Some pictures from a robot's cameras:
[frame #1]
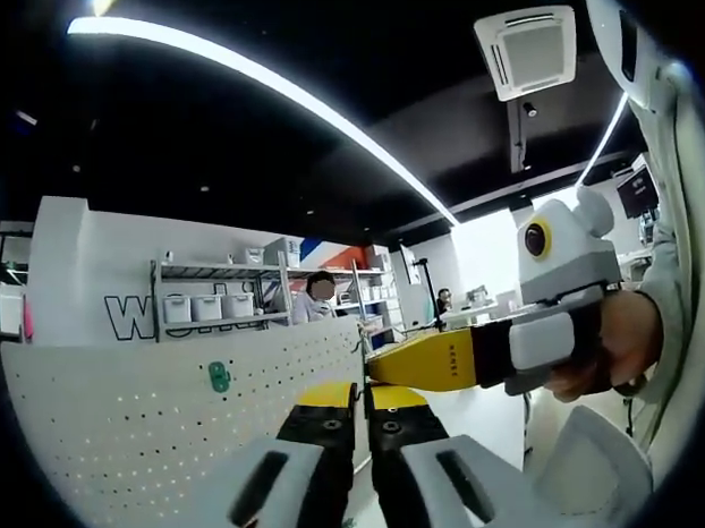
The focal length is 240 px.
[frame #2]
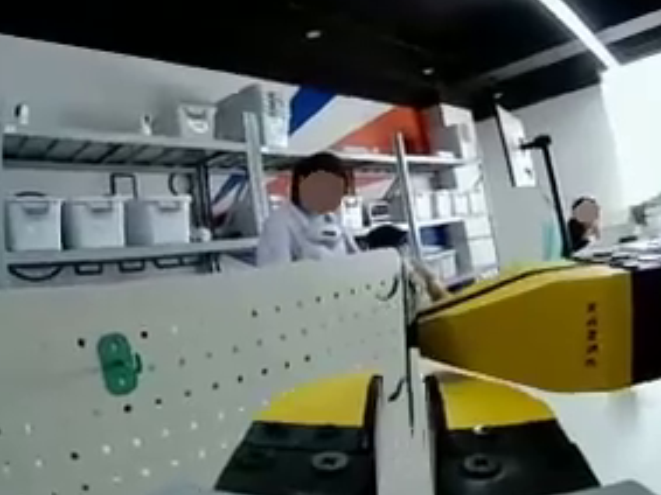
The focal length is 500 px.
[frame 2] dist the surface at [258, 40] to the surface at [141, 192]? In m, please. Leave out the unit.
1.38
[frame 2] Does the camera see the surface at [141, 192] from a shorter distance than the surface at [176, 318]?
No
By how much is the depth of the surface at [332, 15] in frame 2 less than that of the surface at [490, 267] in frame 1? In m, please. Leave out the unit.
1.48
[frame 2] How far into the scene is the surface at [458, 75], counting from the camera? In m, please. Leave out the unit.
4.85
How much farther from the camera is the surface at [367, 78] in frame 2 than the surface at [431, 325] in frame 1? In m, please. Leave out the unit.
2.11
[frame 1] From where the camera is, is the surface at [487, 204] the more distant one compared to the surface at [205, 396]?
Yes
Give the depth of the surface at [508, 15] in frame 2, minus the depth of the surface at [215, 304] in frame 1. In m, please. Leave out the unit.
1.71
